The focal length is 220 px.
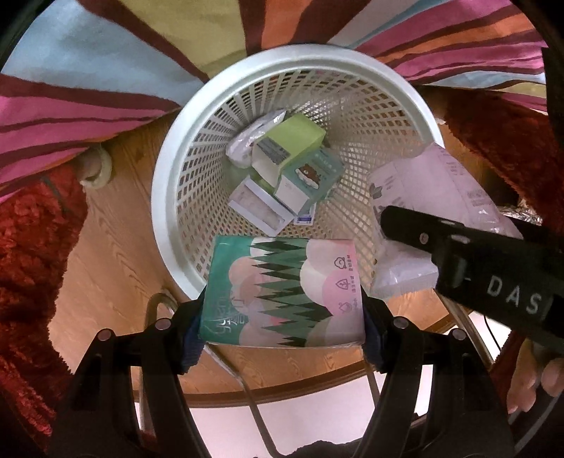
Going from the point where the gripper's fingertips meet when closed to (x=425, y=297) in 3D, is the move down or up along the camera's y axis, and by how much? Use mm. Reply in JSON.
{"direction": "down", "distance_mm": 213}

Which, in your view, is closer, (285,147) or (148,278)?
(285,147)

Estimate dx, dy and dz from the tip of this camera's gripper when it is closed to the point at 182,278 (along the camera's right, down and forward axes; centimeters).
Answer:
(-7.6, 0.3, 2.0)

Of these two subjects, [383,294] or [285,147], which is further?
[285,147]

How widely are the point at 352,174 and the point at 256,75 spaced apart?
0.767 ft

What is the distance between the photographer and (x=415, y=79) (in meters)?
0.163

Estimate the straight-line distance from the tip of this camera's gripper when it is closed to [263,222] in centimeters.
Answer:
17.2

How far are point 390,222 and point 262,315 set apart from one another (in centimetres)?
8.0

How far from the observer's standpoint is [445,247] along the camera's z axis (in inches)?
2.66

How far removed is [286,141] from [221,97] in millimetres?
144

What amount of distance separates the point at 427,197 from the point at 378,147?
144mm

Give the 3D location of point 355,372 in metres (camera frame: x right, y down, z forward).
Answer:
(0.298, 0.588, 0.708)

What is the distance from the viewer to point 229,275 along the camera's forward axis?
9.2cm

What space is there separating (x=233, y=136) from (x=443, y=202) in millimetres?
236

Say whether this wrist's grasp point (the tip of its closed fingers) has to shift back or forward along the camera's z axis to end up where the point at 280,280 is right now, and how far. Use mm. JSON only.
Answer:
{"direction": "back", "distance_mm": 40}

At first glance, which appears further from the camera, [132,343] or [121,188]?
[121,188]

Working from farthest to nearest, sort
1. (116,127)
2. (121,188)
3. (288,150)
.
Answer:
(121,188) → (288,150) → (116,127)

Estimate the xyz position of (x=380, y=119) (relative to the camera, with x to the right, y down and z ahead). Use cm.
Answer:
(9.4, -10.3, 17.2)

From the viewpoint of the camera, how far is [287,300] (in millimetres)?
85

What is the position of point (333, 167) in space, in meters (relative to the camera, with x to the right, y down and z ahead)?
(0.070, -0.082, 0.278)

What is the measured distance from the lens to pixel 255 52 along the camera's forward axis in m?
0.092

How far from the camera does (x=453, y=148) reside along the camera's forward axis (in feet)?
1.271

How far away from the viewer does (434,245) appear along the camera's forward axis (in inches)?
3.02

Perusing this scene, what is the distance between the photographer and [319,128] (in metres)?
0.256

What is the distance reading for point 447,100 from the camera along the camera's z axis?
0.220 m

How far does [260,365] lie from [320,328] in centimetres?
69.4

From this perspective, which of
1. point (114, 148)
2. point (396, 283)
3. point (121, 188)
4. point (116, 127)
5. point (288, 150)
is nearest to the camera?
point (396, 283)
